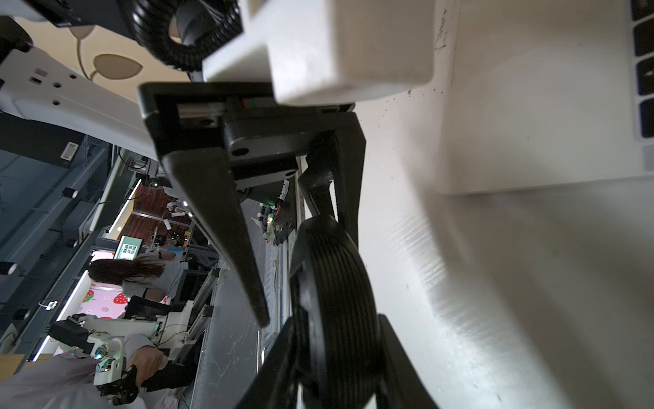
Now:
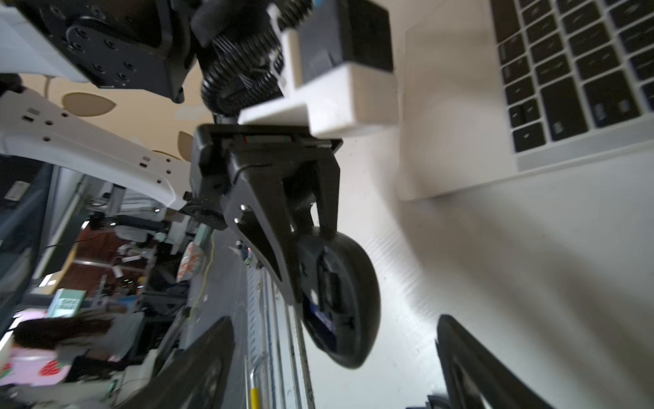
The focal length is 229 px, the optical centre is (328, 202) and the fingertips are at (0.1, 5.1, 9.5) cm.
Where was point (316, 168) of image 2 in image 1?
[335, 140]
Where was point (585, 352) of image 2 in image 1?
out of view
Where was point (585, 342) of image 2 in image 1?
out of view
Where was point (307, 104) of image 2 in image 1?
[268, 46]
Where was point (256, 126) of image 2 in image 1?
[225, 84]
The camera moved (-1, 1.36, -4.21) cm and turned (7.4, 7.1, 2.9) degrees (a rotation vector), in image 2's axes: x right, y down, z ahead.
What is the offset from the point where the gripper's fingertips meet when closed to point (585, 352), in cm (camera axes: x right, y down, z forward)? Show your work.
Match in image 1: out of view, so can't triangulate
Depth ~ 10.7 cm
Right of the camera ~ 12.0 cm
Down from the camera ~ 6.6 cm
Offset = (right, down, depth) - fingertips = (12.0, 6.6, 10.7) - (0.1, 5.1, 9.5) = (11.9, 1.5, 1.2) cm
If I closed now, would that point be between the fingertips? no
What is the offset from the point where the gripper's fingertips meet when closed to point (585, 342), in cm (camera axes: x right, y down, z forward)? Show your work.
Match in image 1: out of view, so can't triangulate
Depth ~ 10.8 cm
Right of the camera ~ 12.2 cm
Down from the camera ~ 6.2 cm
Offset = (right, down, depth) - fingertips = (12.2, 6.2, 10.8) - (0.1, 5.1, 9.5) = (12.1, 1.1, 1.3) cm
If I closed now, would that point be between the fingertips? no
